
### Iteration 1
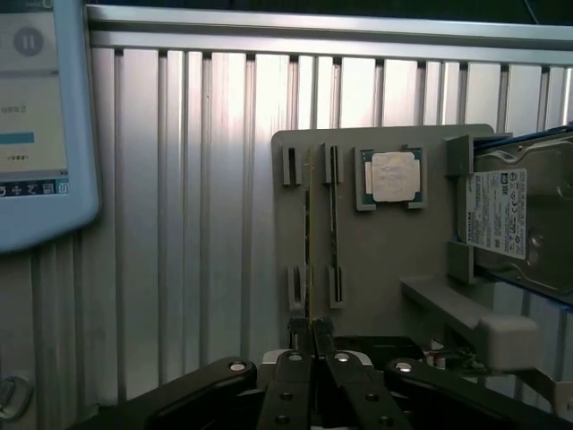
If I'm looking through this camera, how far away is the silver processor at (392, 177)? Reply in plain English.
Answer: Its depth is about 31.1 cm.
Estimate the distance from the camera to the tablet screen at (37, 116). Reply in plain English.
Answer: Maybe 28.9 cm.
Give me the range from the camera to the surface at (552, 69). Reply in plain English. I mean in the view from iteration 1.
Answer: It's about 33.1 cm away.
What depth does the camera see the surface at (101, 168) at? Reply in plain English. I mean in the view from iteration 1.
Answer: 32.2 cm from the camera.

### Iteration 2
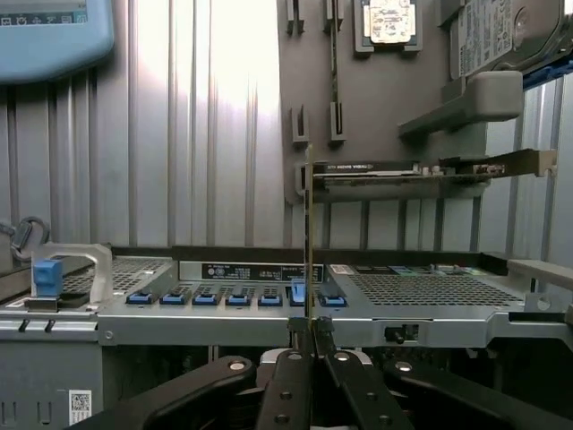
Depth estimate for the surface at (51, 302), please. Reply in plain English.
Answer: That's 19.9 cm.
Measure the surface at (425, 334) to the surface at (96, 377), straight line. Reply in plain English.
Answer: I get 19.3 cm.
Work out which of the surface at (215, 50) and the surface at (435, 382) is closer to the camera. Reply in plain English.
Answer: That would be the surface at (435, 382).
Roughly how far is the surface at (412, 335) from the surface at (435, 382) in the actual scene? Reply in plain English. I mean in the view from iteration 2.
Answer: It's about 11.9 cm.

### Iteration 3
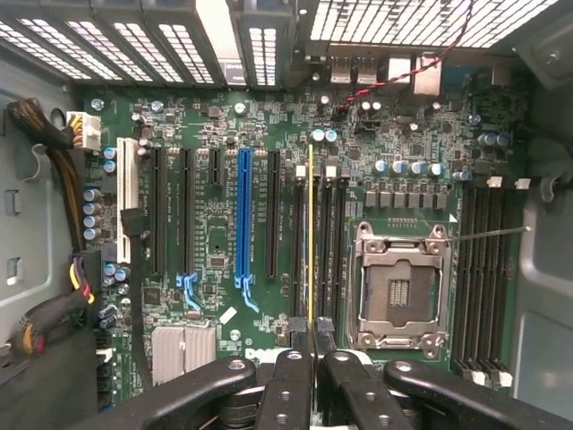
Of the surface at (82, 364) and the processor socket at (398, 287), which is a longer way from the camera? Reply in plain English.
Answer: The processor socket at (398, 287) is the more distant one.
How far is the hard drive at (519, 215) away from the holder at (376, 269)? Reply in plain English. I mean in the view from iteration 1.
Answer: Roughly 12.8 cm.
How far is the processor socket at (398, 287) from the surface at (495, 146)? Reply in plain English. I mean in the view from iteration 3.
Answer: Close to 12.6 cm.
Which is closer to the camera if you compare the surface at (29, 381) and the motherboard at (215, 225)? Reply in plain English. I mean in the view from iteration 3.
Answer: The surface at (29, 381), I think.
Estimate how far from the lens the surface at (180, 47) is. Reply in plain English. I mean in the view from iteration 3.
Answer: Looks like 17.8 cm.
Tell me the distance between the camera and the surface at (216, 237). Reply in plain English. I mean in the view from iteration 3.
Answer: 25.8 cm from the camera.
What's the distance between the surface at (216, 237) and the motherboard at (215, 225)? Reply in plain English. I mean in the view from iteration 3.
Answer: Just about 0.9 cm.
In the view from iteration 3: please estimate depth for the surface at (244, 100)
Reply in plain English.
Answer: Somewhere near 25.2 cm.
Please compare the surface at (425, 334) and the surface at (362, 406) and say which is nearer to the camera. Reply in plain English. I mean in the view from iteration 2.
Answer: The surface at (362, 406) is closer to the camera.
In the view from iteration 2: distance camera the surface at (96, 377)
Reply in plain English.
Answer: 20.3 cm.
